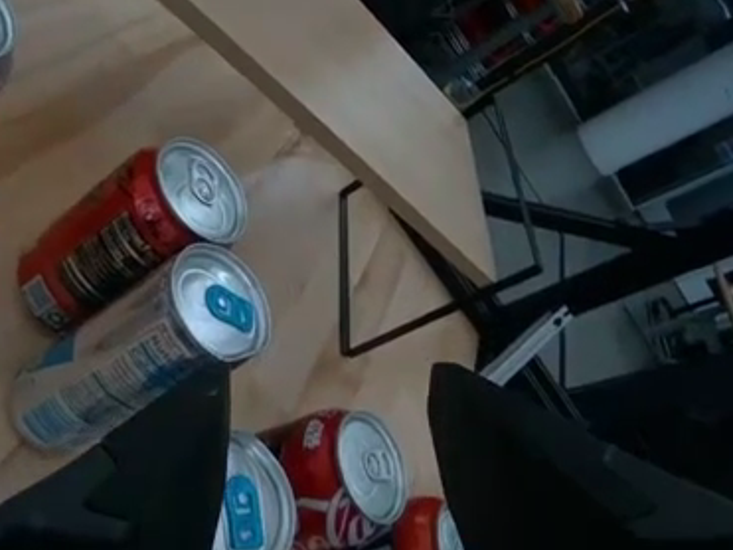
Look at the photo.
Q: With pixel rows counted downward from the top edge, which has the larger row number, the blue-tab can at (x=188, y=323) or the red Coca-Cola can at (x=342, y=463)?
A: The red Coca-Cola can.
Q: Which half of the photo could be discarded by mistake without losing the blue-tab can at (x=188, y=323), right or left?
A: Right.
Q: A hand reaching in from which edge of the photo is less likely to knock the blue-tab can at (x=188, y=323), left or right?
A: Right.
